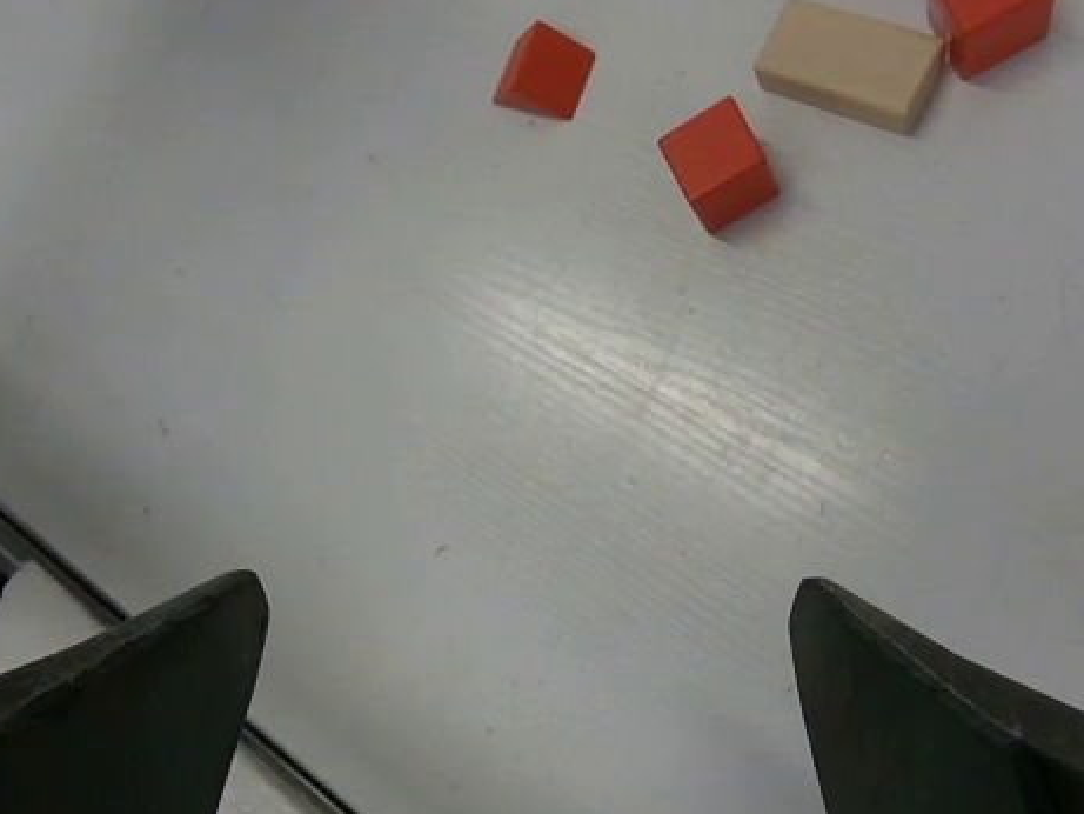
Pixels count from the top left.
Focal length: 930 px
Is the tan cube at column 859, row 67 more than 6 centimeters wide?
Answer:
Nope
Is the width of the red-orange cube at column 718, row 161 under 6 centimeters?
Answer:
Yep
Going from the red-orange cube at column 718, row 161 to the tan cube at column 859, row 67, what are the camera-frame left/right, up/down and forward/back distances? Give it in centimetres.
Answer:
4.9 right, then 3.3 up, then 0.0 forward
